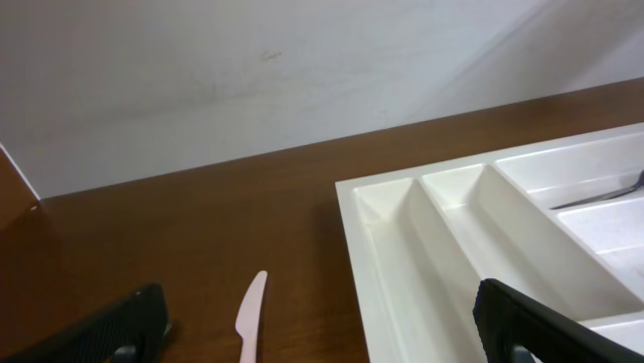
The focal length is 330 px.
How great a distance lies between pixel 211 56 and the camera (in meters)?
0.55

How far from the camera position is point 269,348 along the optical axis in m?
0.28

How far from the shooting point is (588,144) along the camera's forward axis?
365 mm

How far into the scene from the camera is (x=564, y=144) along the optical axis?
0.37m

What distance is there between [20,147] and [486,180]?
2.560ft

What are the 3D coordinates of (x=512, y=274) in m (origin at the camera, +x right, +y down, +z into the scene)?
(0.172, 0.083, 0.294)

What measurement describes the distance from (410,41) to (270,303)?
0.47 metres

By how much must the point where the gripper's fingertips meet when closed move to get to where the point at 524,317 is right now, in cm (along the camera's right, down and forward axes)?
(4.7, -0.3, -2.2)

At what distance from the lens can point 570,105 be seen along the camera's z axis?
562mm

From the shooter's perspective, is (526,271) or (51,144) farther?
(51,144)

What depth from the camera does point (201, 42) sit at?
0.54 m

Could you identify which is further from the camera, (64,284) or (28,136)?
(28,136)

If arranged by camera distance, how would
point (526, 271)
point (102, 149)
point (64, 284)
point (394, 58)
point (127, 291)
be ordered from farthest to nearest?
point (102, 149) → point (394, 58) → point (64, 284) → point (127, 291) → point (526, 271)

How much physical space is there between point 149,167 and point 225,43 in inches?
11.07

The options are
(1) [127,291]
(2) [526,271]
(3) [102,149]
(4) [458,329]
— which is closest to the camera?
(4) [458,329]

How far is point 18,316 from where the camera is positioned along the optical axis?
36.6cm

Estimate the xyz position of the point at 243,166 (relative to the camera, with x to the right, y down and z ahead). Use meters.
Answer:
(-0.146, -0.028, 0.596)

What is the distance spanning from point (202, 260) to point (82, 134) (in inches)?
15.88

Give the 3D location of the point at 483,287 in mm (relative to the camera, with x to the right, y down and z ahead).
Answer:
(45, 30, 92)

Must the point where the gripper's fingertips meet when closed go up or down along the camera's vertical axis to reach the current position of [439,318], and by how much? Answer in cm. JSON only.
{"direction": "down", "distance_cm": 7.9}

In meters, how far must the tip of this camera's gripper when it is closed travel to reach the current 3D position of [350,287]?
0.23

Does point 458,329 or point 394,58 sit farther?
point 394,58

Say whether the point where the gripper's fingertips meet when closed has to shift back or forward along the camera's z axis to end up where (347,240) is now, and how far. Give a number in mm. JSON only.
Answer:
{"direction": "forward", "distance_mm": 206}

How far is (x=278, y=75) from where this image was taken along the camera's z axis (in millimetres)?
566

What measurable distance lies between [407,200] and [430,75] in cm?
31.0

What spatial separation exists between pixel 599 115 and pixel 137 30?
753 mm

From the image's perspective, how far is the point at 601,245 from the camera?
0.29m
